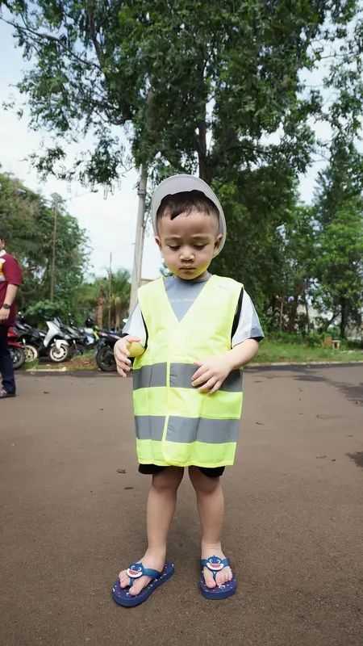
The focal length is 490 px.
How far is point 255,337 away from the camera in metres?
1.94

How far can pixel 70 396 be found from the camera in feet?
21.8

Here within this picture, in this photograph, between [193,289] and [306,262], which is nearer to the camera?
[193,289]

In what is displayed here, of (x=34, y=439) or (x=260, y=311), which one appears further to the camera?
(x=260, y=311)

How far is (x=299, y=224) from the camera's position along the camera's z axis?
77.6 ft

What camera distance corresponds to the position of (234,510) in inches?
105

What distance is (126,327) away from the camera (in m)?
2.03

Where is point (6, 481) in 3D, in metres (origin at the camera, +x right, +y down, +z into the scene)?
(-1.12, 1.01, 3.11)

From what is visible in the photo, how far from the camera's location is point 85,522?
98.0 inches

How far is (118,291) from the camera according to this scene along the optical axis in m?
38.9

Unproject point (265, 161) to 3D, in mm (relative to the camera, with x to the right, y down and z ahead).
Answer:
(2244, -4305, 12922)

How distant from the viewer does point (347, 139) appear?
12.4 m

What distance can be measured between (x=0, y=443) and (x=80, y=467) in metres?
1.02

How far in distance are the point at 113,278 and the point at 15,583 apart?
126ft

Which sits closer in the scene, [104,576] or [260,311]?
[104,576]

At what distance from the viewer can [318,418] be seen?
538 centimetres

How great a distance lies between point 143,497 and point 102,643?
1.33m

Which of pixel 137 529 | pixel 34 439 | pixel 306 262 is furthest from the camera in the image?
pixel 306 262

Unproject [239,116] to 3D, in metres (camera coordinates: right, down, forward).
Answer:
(1.20, -4.30, 10.12)

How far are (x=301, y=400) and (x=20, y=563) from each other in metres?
5.12

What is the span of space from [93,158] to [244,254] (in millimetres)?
4904

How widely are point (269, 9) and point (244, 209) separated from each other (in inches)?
196

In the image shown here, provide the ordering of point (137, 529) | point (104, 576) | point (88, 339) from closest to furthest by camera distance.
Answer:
point (104, 576) → point (137, 529) → point (88, 339)
